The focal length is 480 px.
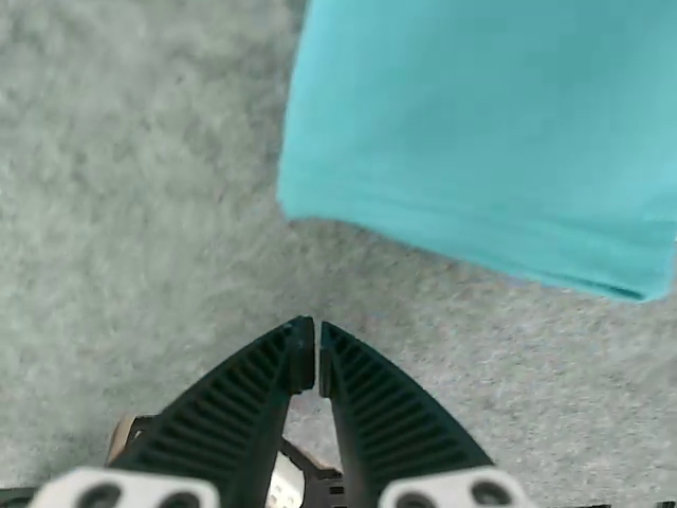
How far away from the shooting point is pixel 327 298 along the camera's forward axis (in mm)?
233

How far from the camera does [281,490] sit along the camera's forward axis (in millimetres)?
266

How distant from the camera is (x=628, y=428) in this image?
0.869ft

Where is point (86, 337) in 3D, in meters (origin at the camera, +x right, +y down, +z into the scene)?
(-0.134, 0.042, 0.244)

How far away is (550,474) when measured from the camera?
11.07 inches

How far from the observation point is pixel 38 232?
0.220 meters

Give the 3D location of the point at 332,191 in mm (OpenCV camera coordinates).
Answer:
(-6, -23, 170)

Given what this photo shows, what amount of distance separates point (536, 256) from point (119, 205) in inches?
6.99

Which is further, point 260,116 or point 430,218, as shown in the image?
point 260,116

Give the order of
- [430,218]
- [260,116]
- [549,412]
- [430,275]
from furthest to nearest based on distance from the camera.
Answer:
[549,412] → [430,275] → [260,116] → [430,218]

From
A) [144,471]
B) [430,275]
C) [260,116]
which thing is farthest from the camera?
[430,275]

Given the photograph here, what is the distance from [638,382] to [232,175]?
0.231 m

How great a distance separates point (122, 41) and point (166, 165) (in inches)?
1.96

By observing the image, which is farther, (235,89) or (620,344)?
(620,344)

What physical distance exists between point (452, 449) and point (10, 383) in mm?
268

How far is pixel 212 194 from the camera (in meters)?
0.211

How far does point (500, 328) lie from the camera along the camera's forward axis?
239mm

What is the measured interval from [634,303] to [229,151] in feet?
0.664

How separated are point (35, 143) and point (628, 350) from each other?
29.4 centimetres

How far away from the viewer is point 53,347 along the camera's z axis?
0.812 ft

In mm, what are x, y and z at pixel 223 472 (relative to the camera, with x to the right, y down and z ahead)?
(-21, 37, 80)

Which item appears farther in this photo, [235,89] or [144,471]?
[235,89]

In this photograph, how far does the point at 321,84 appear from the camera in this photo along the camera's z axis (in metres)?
0.159
